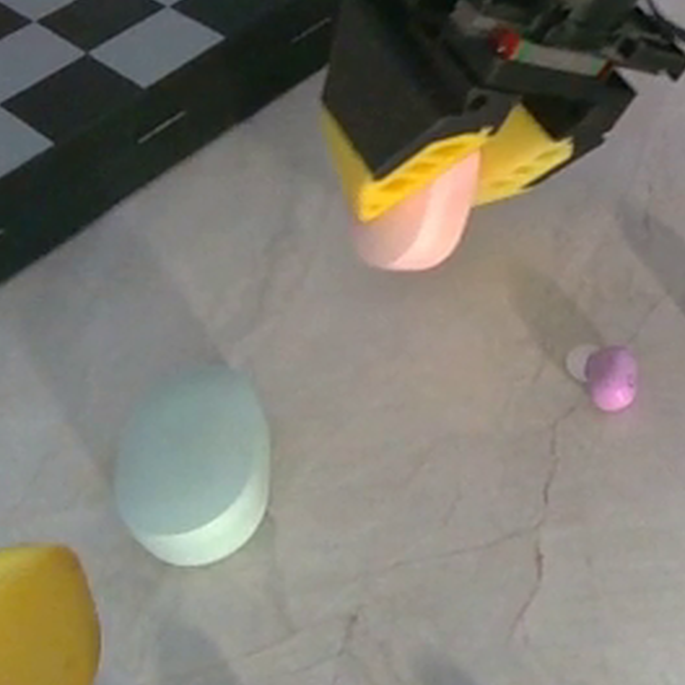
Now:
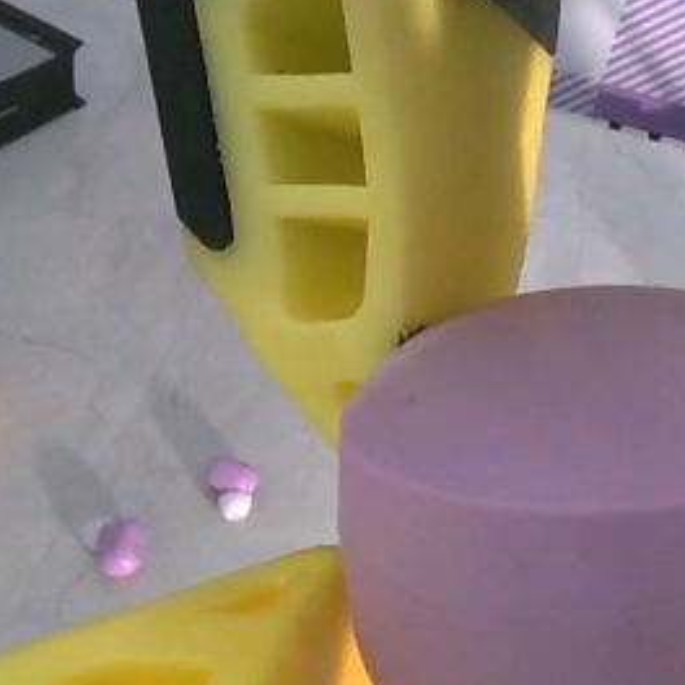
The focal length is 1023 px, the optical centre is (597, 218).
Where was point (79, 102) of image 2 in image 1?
out of view
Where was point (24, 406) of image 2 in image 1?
[493, 232]
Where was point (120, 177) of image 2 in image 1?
hidden
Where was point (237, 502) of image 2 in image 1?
out of view
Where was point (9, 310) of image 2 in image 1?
hidden
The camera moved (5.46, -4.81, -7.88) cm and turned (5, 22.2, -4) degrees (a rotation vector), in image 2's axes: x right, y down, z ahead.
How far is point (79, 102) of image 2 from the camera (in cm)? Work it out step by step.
Match in image 1: out of view, so can't triangulate
Depth by eye ≈ 57.1 cm
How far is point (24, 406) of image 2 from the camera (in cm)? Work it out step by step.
Match in image 1: (493, 232)
Lens distortion: small
Corrected for the turn = (493, 232) rotated by (-5, -22.2, 4) degrees = (47, 307)
Parallax in y = 307 - 406 = -99 px
Pixels from centre = 307 - 218 = 89 px
Depth = (focal length * move down - pixels from centre * move ahead) / parallax = (1023 * (-4.81) - 89 * (-7.88)) / (-99) = (-4920.63 - (-701.32)) / (-99) = -4219.31 / (-99) = 42.6 cm
